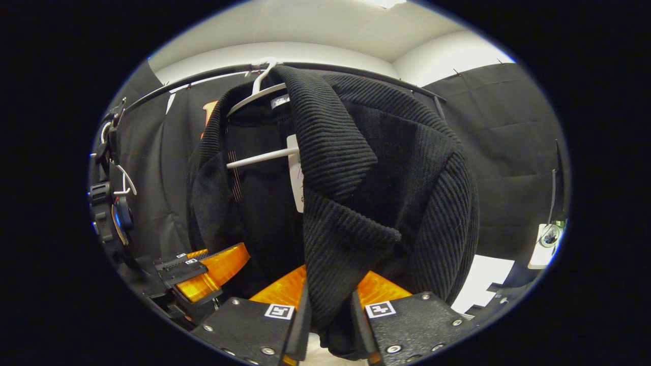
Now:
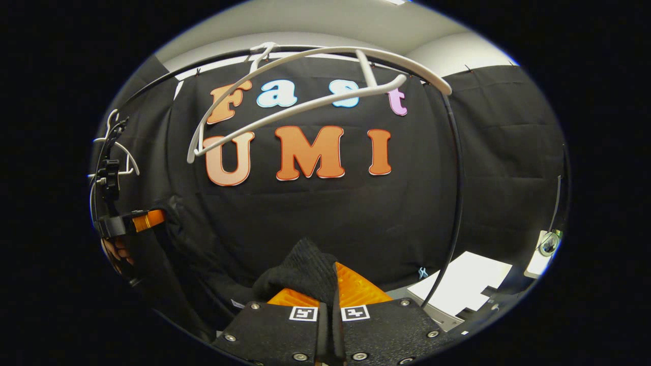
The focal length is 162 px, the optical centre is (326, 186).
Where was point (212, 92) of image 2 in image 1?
[205, 107]
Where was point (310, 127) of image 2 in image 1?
hidden
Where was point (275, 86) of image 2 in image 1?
hidden
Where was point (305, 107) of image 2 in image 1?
moved
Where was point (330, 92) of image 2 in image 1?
hidden
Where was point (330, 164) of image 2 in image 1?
hidden
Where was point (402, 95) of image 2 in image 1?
hidden
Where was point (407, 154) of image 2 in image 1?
hidden
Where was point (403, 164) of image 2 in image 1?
hidden
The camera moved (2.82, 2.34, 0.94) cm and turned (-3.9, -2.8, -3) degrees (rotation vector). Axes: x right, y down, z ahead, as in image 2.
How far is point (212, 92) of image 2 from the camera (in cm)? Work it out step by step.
In image 1: (205, 107)
Lens distortion: too large to triangulate
Depth by eye ≈ 69.5 cm
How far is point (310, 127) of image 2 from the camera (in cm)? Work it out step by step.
In image 1: hidden, so can't triangulate
Depth by eye ≈ 87.5 cm
